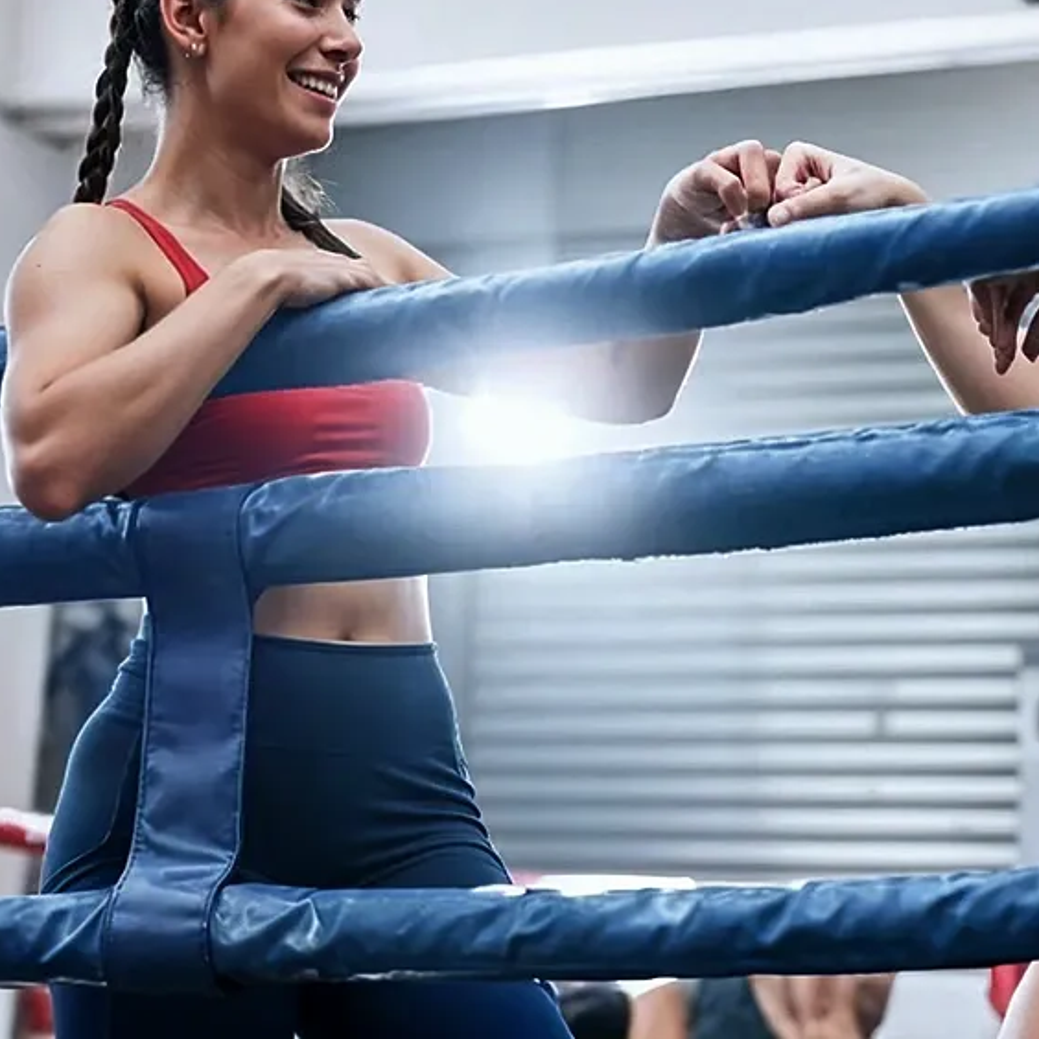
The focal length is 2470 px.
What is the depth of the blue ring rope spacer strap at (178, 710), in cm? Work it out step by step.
Edges: (203, 490), (165, 990)
True span ≈ 31.2 cm
Span in the image = sqrt((203 - 165)^2 + (990 - 490)^2) = 501 px
Distance from the camera = focal length * true span / span in the image = 2470 * 31.2 / 501 = 153.8 cm
